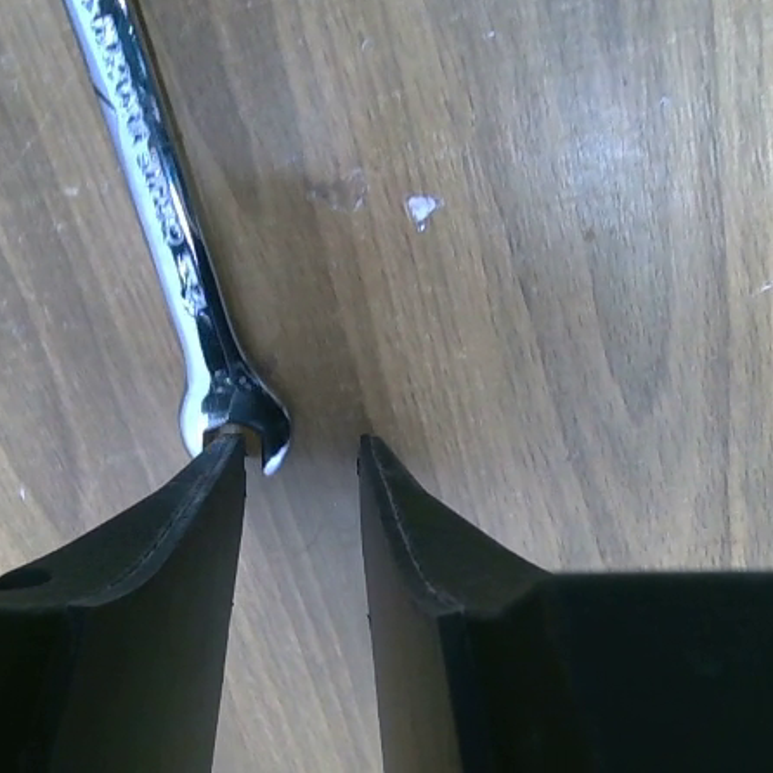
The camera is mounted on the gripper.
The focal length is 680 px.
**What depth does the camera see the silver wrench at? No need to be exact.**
approximately 14 cm

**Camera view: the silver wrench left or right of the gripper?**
left

